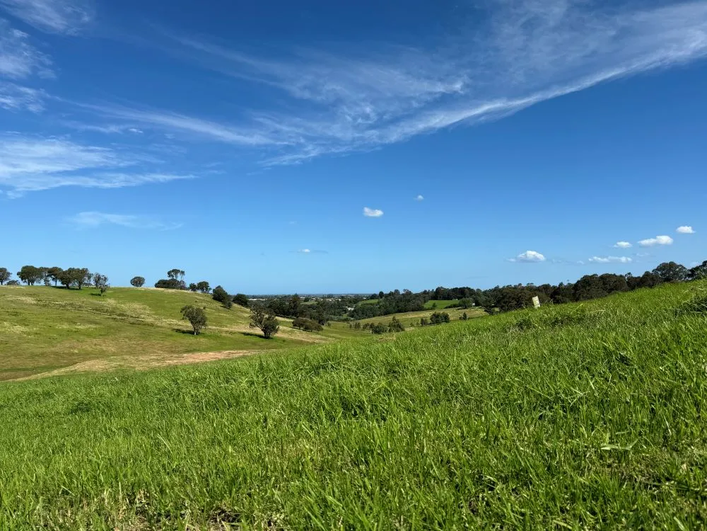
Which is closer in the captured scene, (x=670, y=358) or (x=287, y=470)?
(x=287, y=470)

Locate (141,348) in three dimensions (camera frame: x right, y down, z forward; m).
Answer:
(-37.34, 14.60, 72.56)

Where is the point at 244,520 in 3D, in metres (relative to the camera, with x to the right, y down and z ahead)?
(-0.75, 1.77, 2.87)

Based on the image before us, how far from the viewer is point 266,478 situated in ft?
10.9

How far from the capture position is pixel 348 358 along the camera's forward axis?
8906 millimetres

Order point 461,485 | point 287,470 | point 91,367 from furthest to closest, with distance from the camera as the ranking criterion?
point 91,367
point 287,470
point 461,485

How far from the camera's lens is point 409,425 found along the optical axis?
393 cm

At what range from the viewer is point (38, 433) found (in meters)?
9.10

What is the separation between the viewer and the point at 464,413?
4.08m

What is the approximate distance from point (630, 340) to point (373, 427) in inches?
147

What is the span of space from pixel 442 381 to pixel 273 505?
118 inches

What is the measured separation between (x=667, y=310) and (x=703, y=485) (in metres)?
7.89

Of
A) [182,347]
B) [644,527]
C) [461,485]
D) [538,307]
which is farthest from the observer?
[182,347]

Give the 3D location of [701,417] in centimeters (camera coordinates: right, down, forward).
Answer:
(260, 113, 308)

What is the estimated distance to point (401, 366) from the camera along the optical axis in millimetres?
6926

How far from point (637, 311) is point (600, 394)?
761cm

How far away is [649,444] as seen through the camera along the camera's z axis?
2906mm

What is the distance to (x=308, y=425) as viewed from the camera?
183 inches

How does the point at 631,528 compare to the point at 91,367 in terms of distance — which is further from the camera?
the point at 91,367

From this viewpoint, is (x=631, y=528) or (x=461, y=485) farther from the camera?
(x=461, y=485)

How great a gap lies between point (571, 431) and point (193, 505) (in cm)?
300

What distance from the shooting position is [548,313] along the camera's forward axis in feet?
39.6

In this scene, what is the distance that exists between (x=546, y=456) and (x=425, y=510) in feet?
3.38
